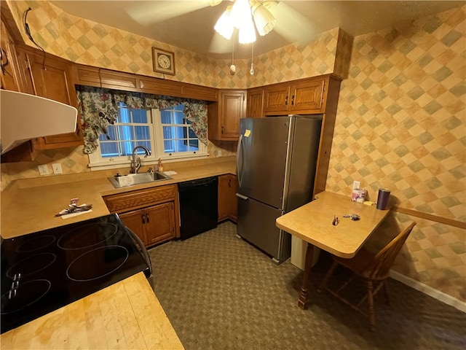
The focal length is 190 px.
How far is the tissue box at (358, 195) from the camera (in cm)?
208.0
